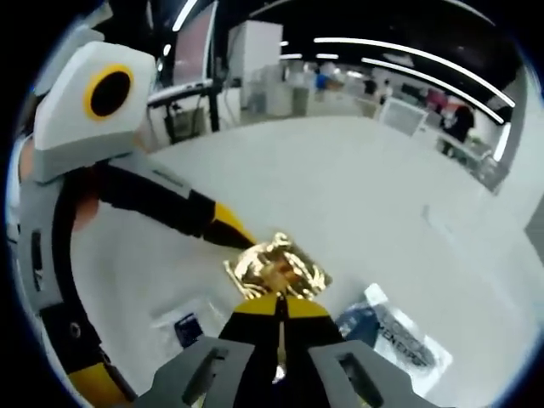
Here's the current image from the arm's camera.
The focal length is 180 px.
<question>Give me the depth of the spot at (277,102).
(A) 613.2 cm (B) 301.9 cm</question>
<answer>B</answer>
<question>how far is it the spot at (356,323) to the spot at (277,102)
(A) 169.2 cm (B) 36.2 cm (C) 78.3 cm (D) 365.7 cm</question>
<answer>D</answer>
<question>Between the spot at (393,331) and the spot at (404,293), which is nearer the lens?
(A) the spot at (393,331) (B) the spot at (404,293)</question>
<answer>A</answer>
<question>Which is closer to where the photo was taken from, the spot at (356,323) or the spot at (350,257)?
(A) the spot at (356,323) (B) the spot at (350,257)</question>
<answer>A</answer>
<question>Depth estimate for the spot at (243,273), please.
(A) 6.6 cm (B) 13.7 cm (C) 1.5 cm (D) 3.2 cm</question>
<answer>B</answer>
